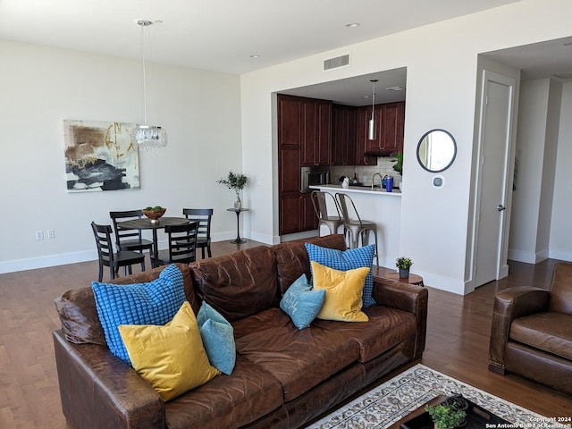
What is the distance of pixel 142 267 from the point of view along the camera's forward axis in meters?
5.07

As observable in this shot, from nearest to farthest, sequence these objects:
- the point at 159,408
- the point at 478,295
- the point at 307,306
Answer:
the point at 159,408 < the point at 307,306 < the point at 478,295

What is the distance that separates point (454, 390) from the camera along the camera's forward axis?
8.59 feet

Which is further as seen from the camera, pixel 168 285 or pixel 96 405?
pixel 168 285

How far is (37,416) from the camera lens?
2348 mm

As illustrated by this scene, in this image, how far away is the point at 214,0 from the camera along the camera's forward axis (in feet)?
12.3

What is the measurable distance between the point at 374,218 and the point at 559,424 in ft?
11.7

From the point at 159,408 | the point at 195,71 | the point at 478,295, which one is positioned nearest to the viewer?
the point at 159,408

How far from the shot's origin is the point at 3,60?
4996 millimetres

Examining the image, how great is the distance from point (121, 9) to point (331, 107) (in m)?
4.44

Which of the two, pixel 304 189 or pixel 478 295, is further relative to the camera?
pixel 304 189

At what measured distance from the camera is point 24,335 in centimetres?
345

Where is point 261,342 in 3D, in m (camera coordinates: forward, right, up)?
(2.37, -0.14, -0.76)

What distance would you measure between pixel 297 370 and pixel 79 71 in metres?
5.31

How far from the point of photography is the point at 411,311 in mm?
2859

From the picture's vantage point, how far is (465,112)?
4238mm

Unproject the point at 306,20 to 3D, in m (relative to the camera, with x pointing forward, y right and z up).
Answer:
(4.29, 0.21, 2.07)

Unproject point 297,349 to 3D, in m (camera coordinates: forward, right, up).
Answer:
(2.30, 0.06, -0.77)

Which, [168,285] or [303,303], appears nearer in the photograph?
[168,285]

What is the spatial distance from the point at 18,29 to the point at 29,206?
217 cm

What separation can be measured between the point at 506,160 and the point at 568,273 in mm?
2263

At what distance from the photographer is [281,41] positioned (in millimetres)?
5094

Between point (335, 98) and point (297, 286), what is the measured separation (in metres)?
5.33
